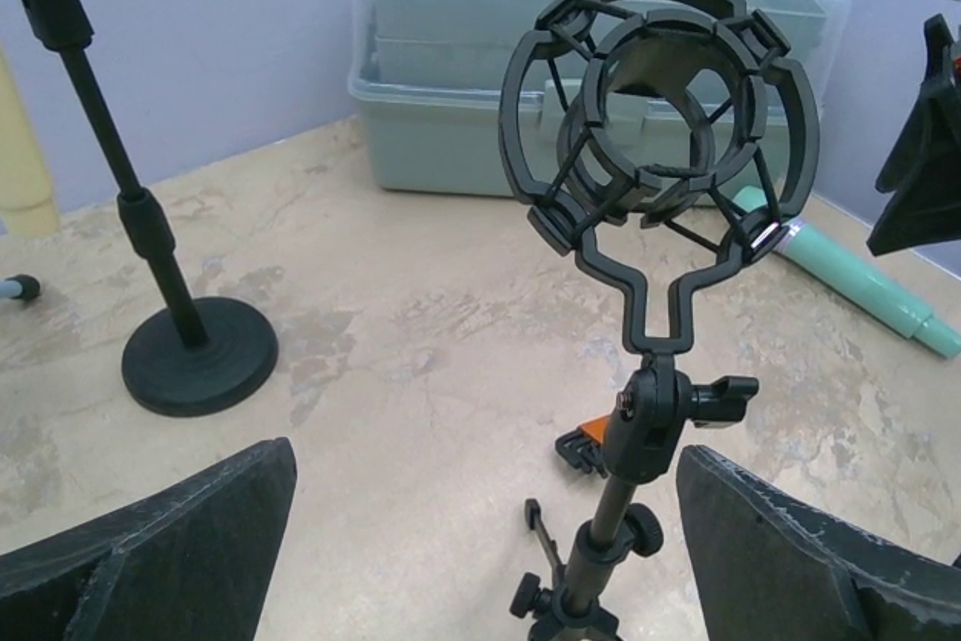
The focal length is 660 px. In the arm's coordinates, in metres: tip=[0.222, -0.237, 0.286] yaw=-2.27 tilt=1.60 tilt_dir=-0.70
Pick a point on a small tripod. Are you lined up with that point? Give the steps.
Small tripod: at (659, 401)
Where the gripper would land if lowered vertically: below the picture
Offset right in the picture ≈ 0.048 m
Offset up in the picture ≈ 0.031 m
Picture right, in the arm's axes = (cos(yaw), sin(yaw)) = (cos(-2.27), sin(-2.27)) = (-0.644, -0.765)
Picture up, in the arm's axes = (-sin(yaw), cos(yaw)) = (0.765, -0.644)
Move = offset right * picture right + offset up * picture up = 0.048 * (-0.644, -0.765) + 0.031 * (0.765, -0.644) = (-0.007, -0.057) m
New position = tip + move = (0.222, -0.237) + (-0.007, -0.057) = (0.215, -0.294) m
Length of the move = sqrt((-0.007)^2 + (-0.057)^2) = 0.057 m
Lined up (within 0.02 m)? 0.057 >= 0.02, so no
